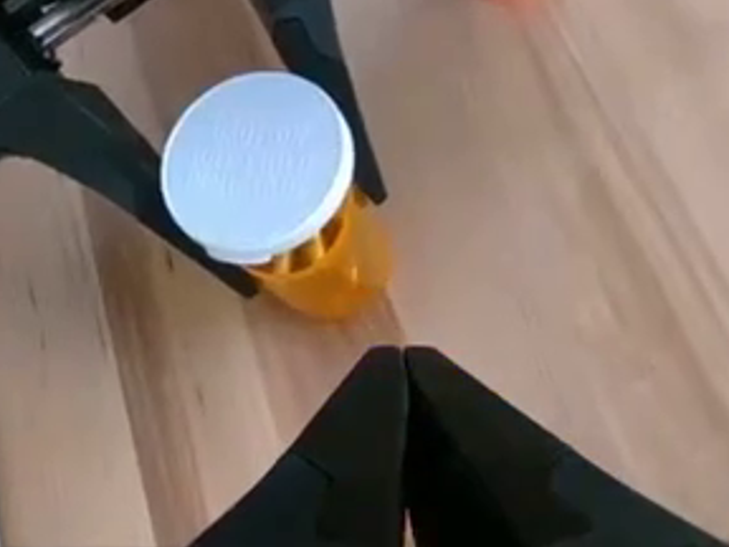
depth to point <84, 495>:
9.7 inches
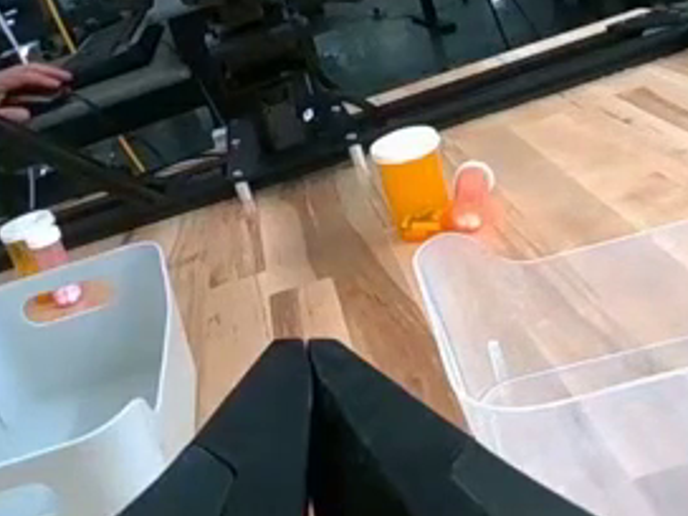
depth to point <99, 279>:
18.6 inches
